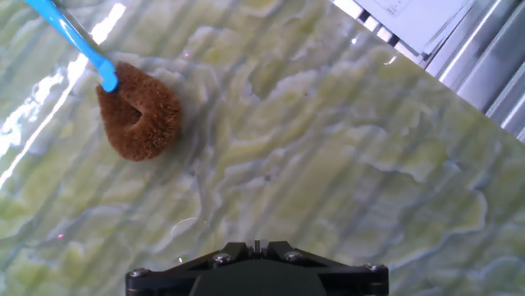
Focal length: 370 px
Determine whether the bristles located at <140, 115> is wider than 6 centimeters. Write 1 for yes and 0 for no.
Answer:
1
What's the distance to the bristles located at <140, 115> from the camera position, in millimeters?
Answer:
364 millimeters.
